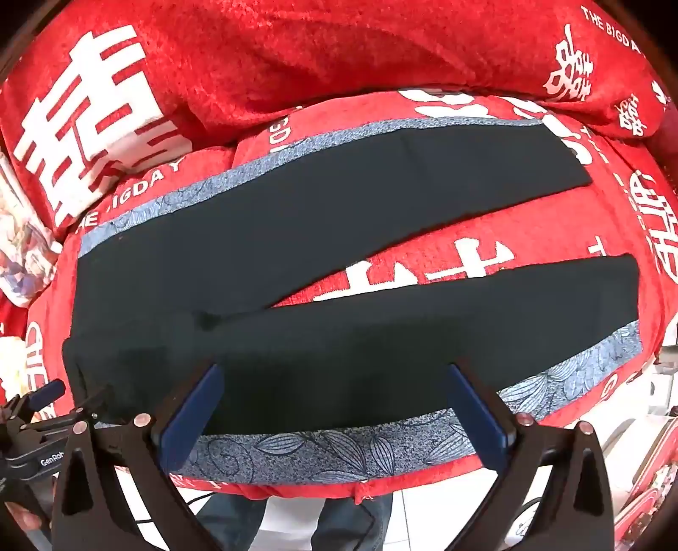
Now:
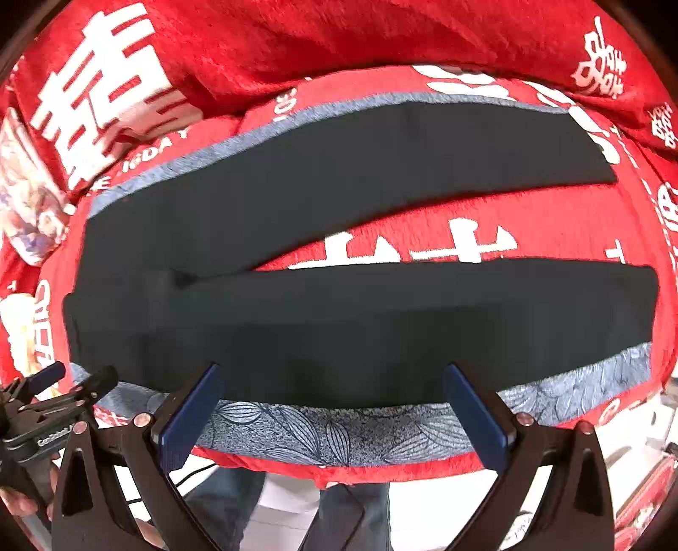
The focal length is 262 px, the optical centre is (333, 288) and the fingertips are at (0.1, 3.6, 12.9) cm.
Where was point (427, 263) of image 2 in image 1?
[441, 282]
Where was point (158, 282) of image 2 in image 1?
[179, 325]
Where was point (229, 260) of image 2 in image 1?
[250, 297]
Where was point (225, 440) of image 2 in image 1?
[266, 473]
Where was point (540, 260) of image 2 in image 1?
[534, 266]
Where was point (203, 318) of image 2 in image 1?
[234, 357]
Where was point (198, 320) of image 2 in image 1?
[229, 359]
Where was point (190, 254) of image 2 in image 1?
[201, 293]
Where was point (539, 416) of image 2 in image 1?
[551, 400]
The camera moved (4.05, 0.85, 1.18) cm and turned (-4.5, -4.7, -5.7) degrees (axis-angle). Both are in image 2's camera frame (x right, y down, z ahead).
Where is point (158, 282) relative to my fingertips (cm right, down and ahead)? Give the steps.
Match in image 1: (179, 325)
Lens distortion: too large to triangulate
Depth by eye: about 22.2 cm
Right of the camera: about -17.8 cm
Down from the camera: about -0.6 cm
From the fingertips = (right, down, depth) - fingertips = (-17.8, -0.6, 22.2) - (0.1, 3.6, 12.9) = (-17.9, -4.2, 9.3) cm
Between the fingers? no
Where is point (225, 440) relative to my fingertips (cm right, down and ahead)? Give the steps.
Match in image 1: (266, 473)
Lens distortion: too large to triangulate
Depth by eye: about 20.9 cm
Right of the camera: about -10.6 cm
Down from the camera: about 14.9 cm
From the fingertips = (right, down, depth) - fingertips = (-10.6, 14.9, 20.9) - (0.1, 3.6, 12.9) = (-10.7, 11.3, 8.0) cm
Between the fingers? no
